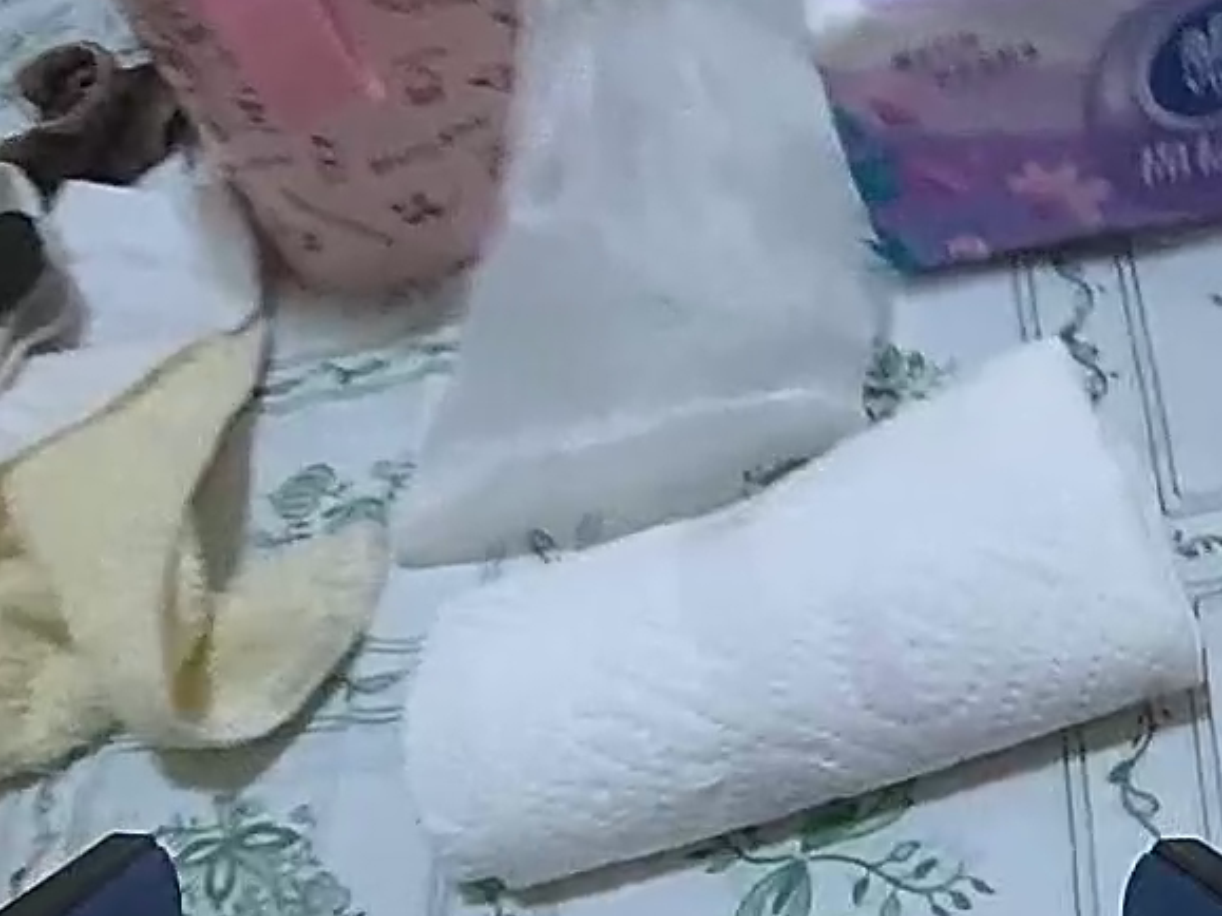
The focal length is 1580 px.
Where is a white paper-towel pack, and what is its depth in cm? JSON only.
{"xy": [965, 585], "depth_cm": 21.9}
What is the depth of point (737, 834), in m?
0.236
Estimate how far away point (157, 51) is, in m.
0.327
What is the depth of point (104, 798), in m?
0.288
